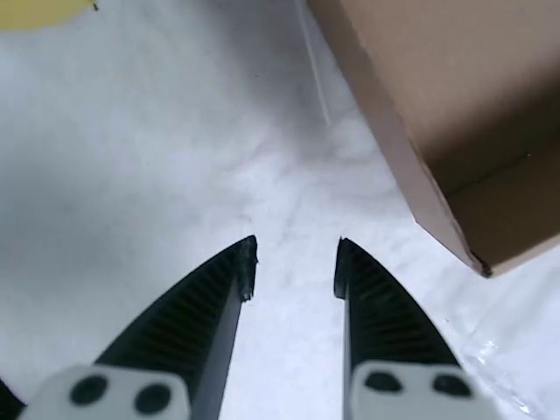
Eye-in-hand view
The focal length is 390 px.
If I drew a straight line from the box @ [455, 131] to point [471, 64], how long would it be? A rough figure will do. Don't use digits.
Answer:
three centimetres
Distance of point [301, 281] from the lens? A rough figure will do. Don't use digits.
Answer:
eighteen centimetres
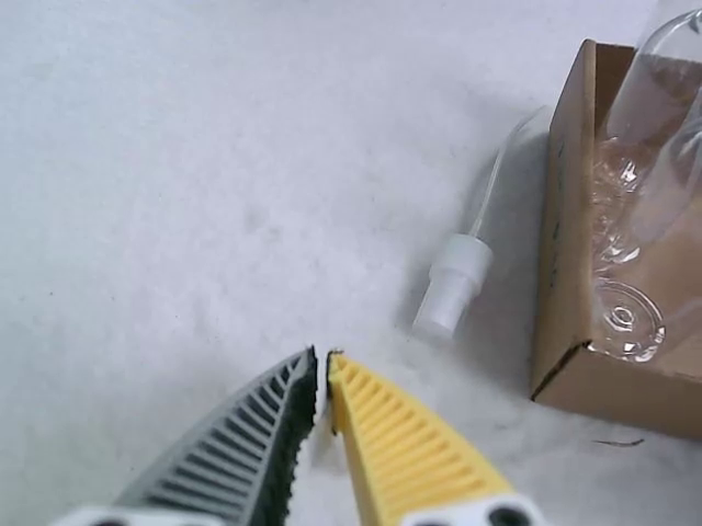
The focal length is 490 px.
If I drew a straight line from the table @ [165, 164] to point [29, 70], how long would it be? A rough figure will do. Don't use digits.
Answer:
thirteen centimetres
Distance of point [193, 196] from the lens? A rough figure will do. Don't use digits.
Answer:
twenty-four centimetres
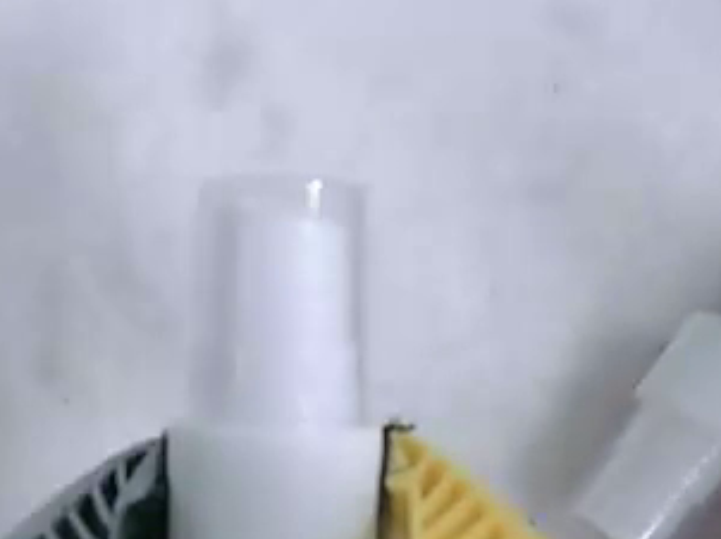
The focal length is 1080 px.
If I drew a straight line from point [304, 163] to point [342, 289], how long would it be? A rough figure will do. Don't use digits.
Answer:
seven centimetres
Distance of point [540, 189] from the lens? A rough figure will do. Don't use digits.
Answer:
nineteen centimetres
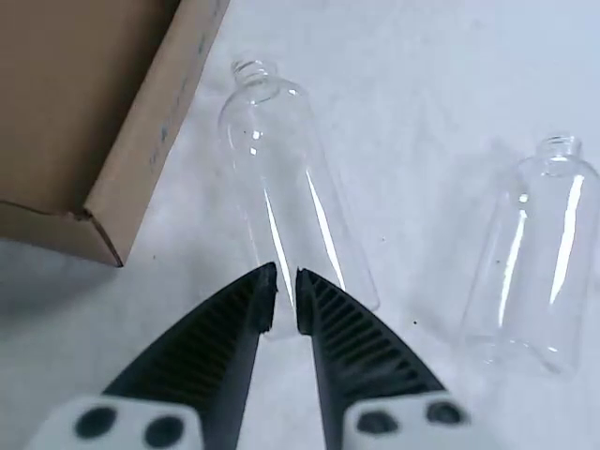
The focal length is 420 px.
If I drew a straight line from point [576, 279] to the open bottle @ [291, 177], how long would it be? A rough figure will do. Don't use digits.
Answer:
fifteen centimetres
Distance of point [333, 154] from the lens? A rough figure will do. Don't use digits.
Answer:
twenty centimetres
